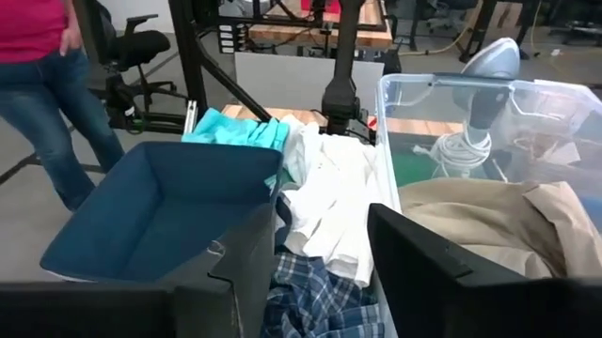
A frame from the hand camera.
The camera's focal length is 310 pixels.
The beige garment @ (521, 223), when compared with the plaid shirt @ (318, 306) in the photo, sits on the right.
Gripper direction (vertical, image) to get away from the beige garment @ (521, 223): up.
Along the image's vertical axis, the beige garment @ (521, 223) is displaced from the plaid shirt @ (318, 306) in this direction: up.
